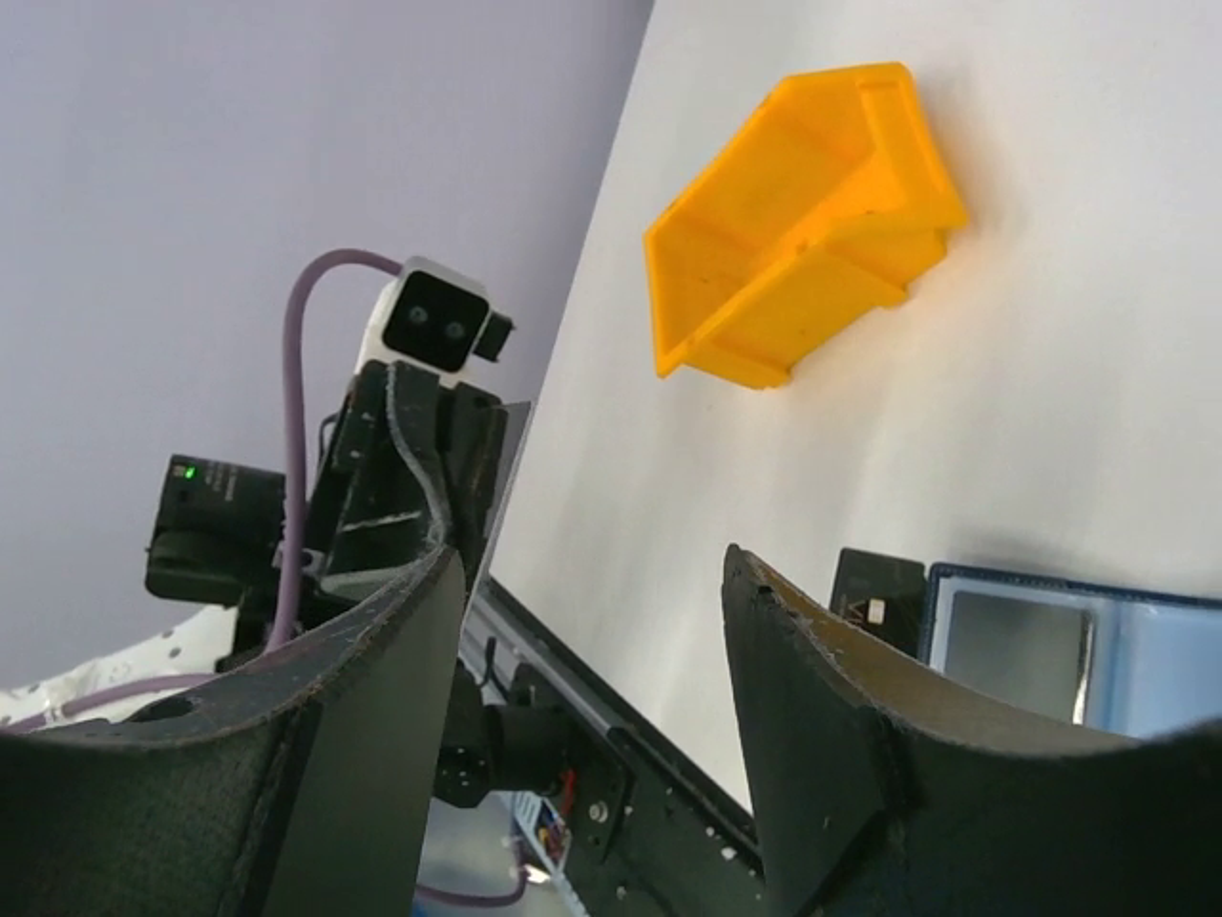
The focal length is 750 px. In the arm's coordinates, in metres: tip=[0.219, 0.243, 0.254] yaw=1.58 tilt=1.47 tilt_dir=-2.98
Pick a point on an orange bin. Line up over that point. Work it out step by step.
Orange bin: at (829, 205)
Going straight down, the gripper lands at: (1141, 698)
Gap right in the image ≈ -0.079 m
Gap up in the image ≈ 0.319 m
Image right, in the arm's axes = (cos(yaw), sin(yaw)) = (cos(1.58), sin(1.58)) = (-0.009, 1.000)
Image up, in the arm's axes = (-sin(yaw), cos(yaw)) = (-1.000, -0.009)
Move = gap right · image right + gap up · image up = -0.079 · (-0.009, 1.000) + 0.319 · (-1.000, -0.009) = (-0.318, -0.082) m
New position = tip + move = (0.219, 0.243) + (-0.318, -0.082) = (-0.099, 0.161) m
Distance to move = √((-0.318)² + (-0.082)²) = 0.328 m
Lined up before the move (within 0.02 m)? 0.328 ≥ 0.02, so no
